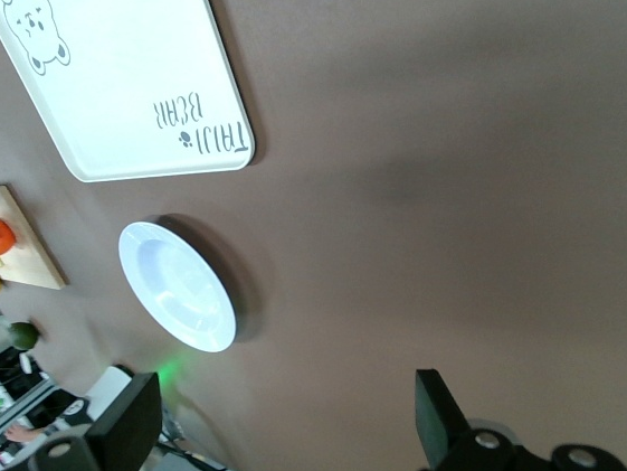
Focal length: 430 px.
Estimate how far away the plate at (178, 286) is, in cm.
59.3
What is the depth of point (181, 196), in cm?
55.5
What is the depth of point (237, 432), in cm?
82.3
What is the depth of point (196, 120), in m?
0.468
